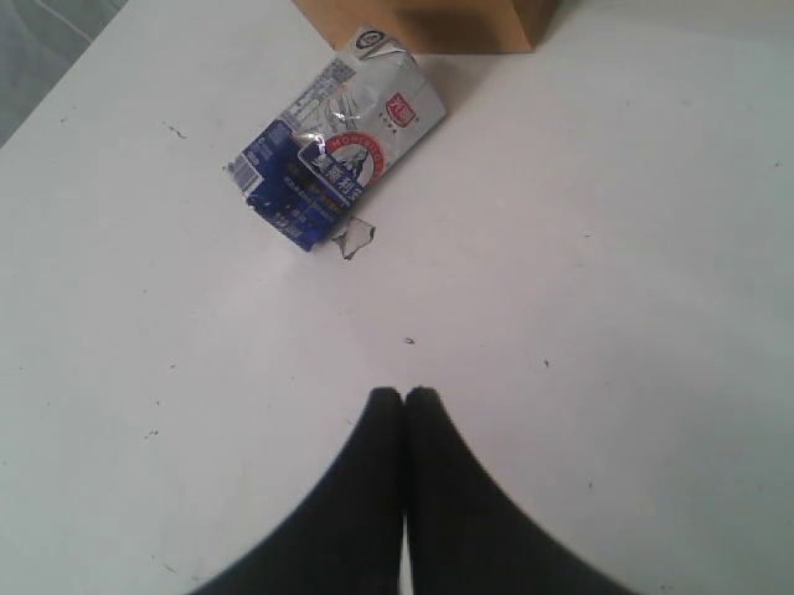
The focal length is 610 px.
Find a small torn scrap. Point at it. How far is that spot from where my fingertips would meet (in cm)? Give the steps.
Where the fingertips would meet: at (403, 432), depth ≈ 12.0 cm
Small torn scrap: at (360, 234), depth ≈ 28.7 cm
Ahead = object depth - fingertip depth = 28.7 - 12.0 = 16.7 cm
Right of the fingertips ≈ -1.8 cm
Down from the fingertips ≈ -4.8 cm
Distance = √(ahead² + right² + down²) = √(16.7² + (-1.8)² + (-4.8)²) = 17.5 cm
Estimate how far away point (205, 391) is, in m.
0.290
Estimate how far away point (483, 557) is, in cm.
6.5
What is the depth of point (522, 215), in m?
0.244
